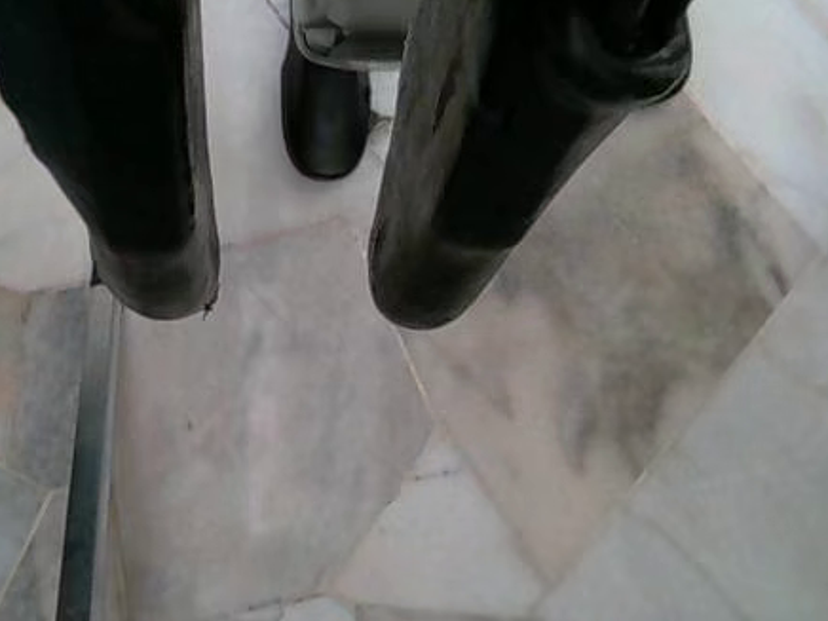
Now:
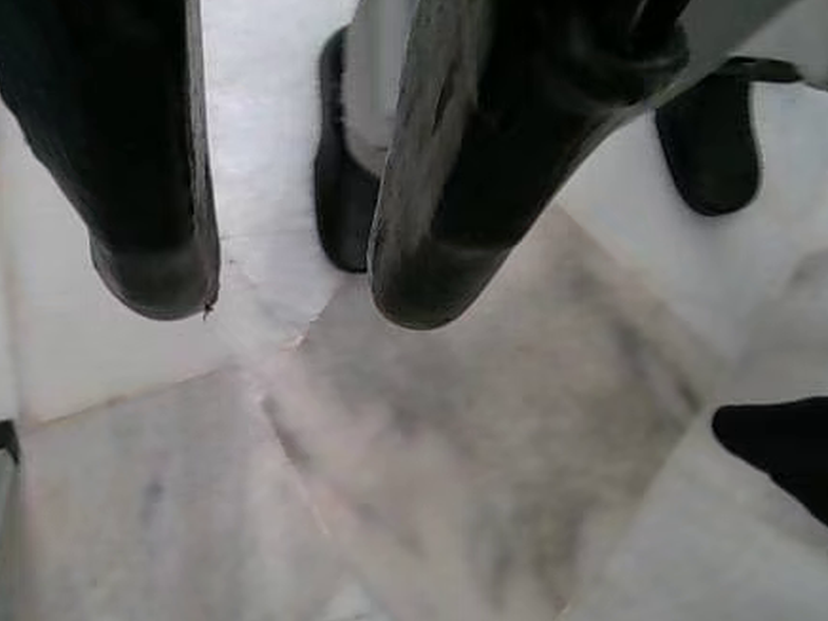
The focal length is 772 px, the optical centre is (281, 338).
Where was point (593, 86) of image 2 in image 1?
on the gripper
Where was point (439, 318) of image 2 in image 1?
on the gripper
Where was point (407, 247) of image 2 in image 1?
on the gripper
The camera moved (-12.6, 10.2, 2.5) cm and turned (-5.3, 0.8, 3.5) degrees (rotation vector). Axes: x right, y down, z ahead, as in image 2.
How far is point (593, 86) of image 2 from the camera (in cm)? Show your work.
Match in image 1: it moves with the camera, so can't triangulate
Depth by eye ≈ 5.8 cm
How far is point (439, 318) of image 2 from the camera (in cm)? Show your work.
Match in image 1: it moves with the camera, so can't triangulate
Depth by eye ≈ 10.0 cm
